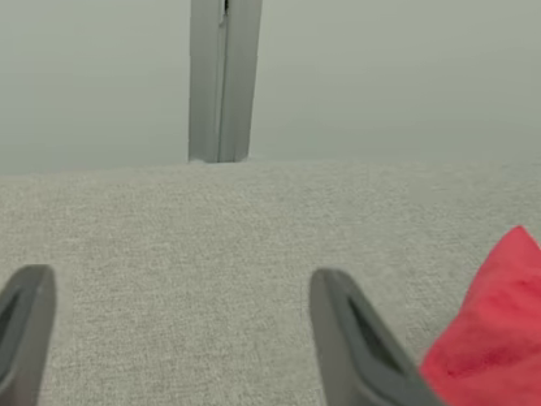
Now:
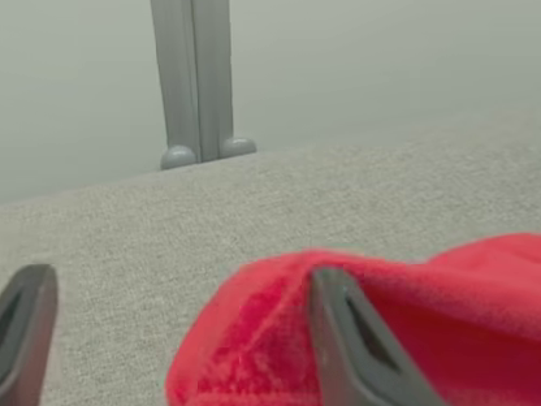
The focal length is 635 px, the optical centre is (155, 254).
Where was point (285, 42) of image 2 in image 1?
[304, 79]
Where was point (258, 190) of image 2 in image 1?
[258, 183]
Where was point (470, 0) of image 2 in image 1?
[474, 64]
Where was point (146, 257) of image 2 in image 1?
[160, 217]
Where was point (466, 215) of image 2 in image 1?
[422, 218]
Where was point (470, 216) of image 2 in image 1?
[425, 219]
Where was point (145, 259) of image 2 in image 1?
[159, 219]
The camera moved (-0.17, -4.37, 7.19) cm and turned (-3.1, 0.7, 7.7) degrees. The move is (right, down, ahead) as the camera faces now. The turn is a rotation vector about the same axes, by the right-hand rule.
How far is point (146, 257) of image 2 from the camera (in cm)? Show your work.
Match in image 1: (160, 217)
Lens distortion: small
Corrected for the turn = (160, 217) rotated by (3.1, -0.7, -7.7) degrees = (145, 183)
Parallax in y = 183 - 257 = -74 px
Pixels from centre = 183 - 254 = -71 px
Depth = (focal length * move down - pixels from centre * move ahead) / parallax = (635 * (-4.37) - (-71) * 7.19) / (-74) = (-2774.95 - (-510.49)) / (-74) = -2264.46 / (-74) = 30.6 cm
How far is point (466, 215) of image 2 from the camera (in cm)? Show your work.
Match in image 1: (422, 218)
Lens distortion: small
Corrected for the turn = (422, 218) rotated by (3.1, -0.7, -7.7) degrees = (405, 149)
Parallax in y = 149 - 215 = -66 px
Pixels from centre = 149 - 254 = -105 px
Depth = (focal length * move down - pixels from centre * move ahead) / parallax = (635 * (-4.37) - (-105) * 7.19) / (-66) = (-2774.95 - (-754.95)) / (-66) = -2020 / (-66) = 30.6 cm
